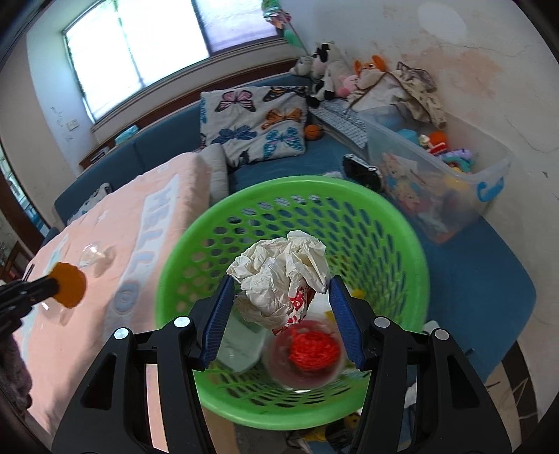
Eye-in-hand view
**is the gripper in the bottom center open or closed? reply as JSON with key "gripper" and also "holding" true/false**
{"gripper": "closed", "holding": true}

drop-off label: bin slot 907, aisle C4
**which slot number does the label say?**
slot 907

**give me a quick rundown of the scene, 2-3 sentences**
A black gripper holds a crumpled white wad over a green perforated basket with some plastic containers and other items in it. Behind it is a blue corner sofa with a butterfly-print pillow and a clear plastic bin of toys. On the left there's a table with a patterned cloth, and a second gripper is holding a small orange object.

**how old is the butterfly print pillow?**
can't tell from the photo

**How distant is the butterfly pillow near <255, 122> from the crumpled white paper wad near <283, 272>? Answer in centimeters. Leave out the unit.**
105.9

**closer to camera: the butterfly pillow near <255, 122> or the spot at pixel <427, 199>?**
spot at pixel <427, 199>

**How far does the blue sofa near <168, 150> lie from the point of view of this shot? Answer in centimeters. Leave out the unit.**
111.5

